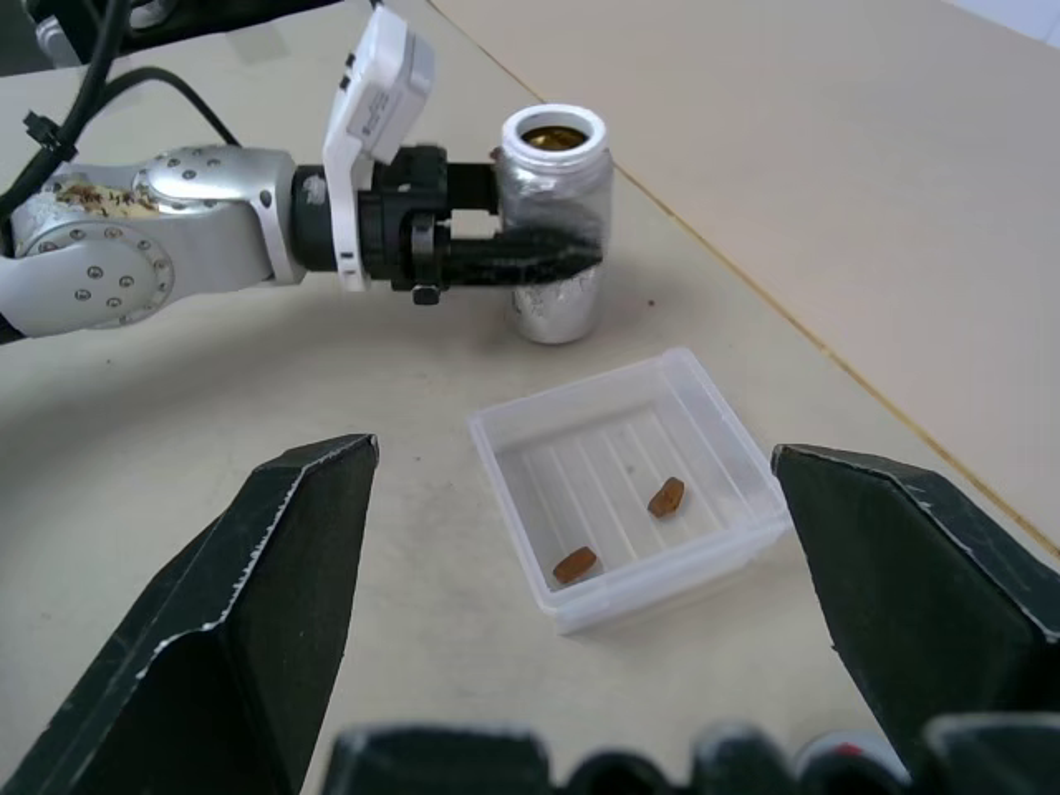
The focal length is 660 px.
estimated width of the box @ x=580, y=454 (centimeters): 11.1
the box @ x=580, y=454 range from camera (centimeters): 29.8
